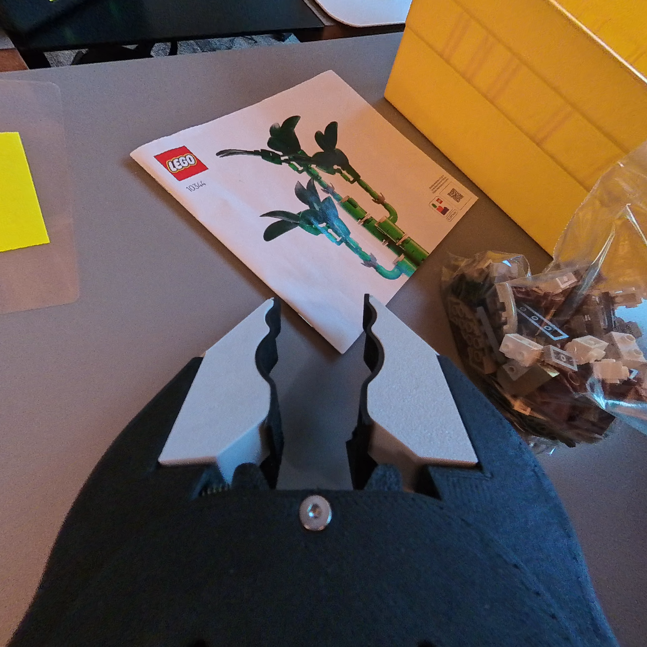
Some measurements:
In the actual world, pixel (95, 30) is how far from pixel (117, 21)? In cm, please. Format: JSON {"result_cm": 2.0}
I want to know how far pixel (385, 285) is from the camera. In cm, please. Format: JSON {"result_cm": 18.2}
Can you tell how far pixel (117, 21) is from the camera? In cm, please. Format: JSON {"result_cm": 20.2}
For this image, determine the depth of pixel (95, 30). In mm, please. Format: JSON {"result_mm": 194}
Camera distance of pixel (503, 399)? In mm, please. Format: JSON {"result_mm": 157}
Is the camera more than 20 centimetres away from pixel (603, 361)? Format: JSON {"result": false}
